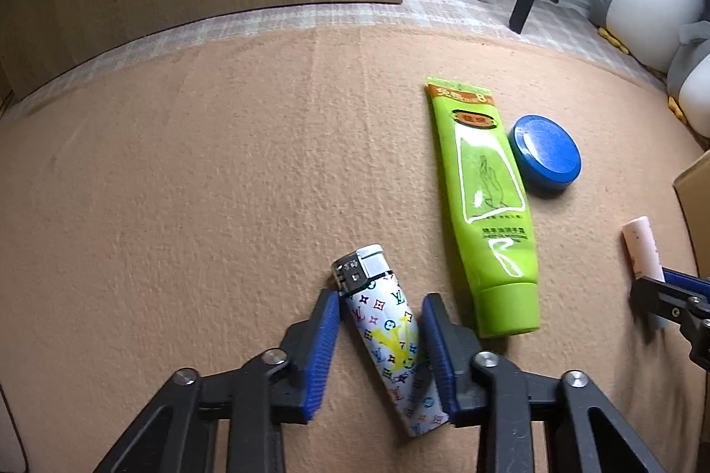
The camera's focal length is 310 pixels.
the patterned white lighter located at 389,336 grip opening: 2.2cm.
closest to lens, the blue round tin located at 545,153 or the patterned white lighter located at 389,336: The patterned white lighter.
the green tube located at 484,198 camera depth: 13.5cm.
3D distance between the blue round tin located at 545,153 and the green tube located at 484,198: 5.8cm.
